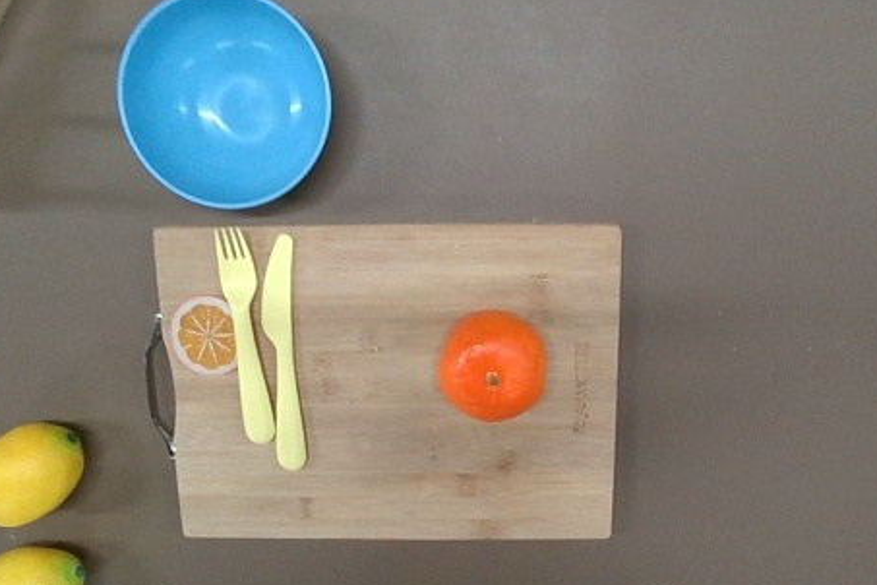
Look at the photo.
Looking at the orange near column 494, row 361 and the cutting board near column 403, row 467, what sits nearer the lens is the orange.
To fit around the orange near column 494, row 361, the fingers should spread 6.8 cm.
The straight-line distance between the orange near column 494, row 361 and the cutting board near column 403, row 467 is 13.3 cm.
